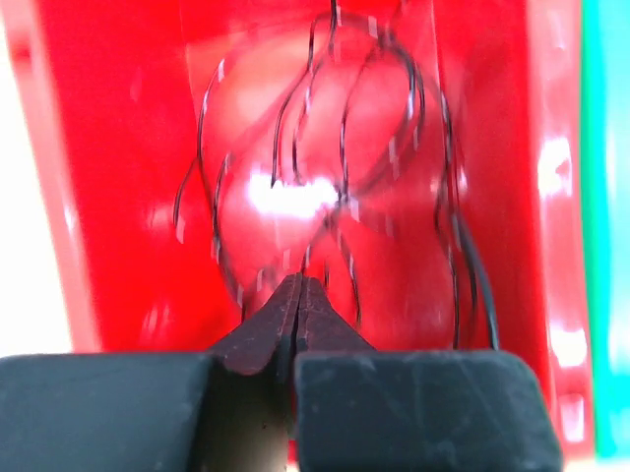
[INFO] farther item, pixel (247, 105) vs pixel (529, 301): pixel (247, 105)
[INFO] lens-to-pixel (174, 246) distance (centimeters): 13.0
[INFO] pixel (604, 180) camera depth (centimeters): 13.7
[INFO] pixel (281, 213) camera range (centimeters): 15.9
